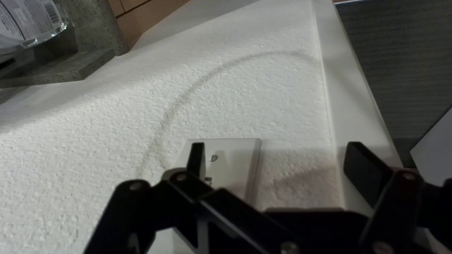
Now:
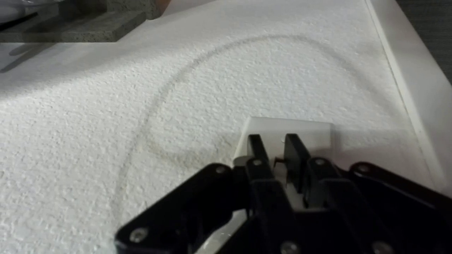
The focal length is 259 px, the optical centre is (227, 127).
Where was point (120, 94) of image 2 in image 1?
[76, 129]
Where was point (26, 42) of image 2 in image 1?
[2, 88]
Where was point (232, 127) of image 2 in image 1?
[170, 150]
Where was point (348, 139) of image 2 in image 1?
[271, 152]
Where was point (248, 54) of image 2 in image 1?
[199, 80]
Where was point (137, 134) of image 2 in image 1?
[84, 166]
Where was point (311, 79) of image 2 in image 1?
[250, 98]
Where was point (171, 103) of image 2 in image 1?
[120, 133]
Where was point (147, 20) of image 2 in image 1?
[115, 56]
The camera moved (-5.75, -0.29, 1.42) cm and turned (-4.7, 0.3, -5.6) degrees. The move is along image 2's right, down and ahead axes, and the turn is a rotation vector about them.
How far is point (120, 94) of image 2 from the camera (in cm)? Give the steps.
In image 1: (76, 129)
Lens distortion: small
With the camera's turn undone = (76, 129) rotated by (4.7, -0.3, 5.6) degrees = (75, 93)
Parallax in x = 75 − 120 = -45 px
Pixels from centre = 75 − 227 = -152 px
Depth = (focal length × move right − pixels from centre × move ahead) / parallax = (259 × (-5.75) − (-152) × 1.42) / (-45) = (-1489.25 − (-215.84)) / (-45) = -1273.41 / (-45) = 28.3 cm
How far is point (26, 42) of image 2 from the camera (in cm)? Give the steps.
In image 1: (2, 88)
Lens distortion: small
With the camera's turn undone = (2, 88) rotated by (4.7, -0.3, 5.6) degrees = (1, 43)
Parallax in x = 1 − 26 = -25 px
Pixels from centre = 1 − 227 = -226 px
Depth = (focal length × move right − pixels from centre × move ahead) / parallax = (259 × (-5.75) − (-226) × 1.42) / (-25) = (-1489.25 − (-320.92)) / (-25) = -1168.33 / (-25) = 46.7 cm
